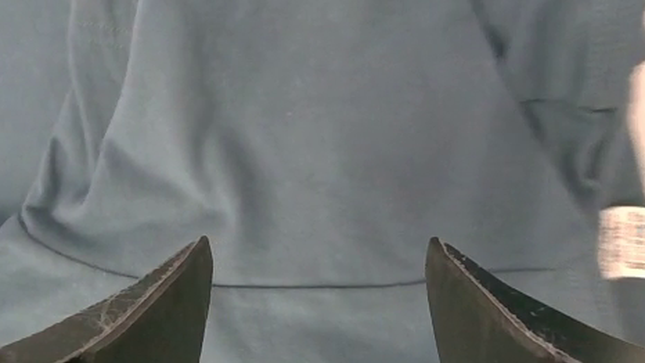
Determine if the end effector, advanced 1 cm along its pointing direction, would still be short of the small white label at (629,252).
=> yes
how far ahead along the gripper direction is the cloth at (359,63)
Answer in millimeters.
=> ~88 mm
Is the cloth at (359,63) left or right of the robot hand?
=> right
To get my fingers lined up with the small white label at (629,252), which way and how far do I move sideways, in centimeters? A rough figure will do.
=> 11 cm to the right
